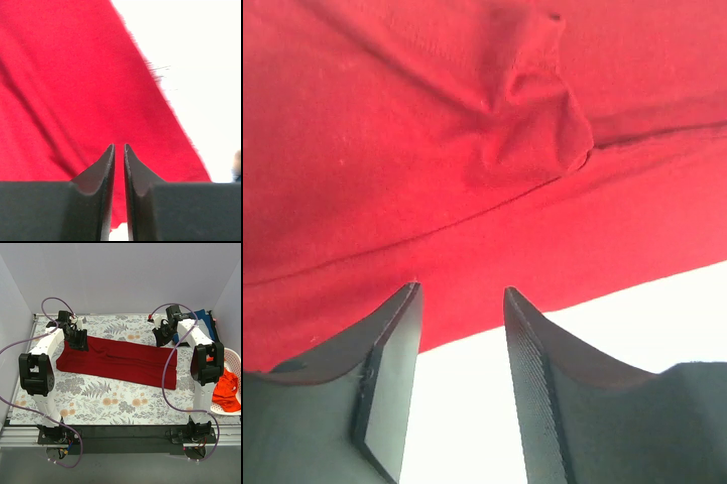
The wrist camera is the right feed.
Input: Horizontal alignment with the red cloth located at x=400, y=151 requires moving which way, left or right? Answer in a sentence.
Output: The lateral correction needed for the red cloth located at x=400, y=151 is to the left.
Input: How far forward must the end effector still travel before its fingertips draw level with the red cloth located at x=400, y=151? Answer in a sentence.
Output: Along where the gripper points, the separation between its tips and the red cloth located at x=400, y=151 is 3.5 in.
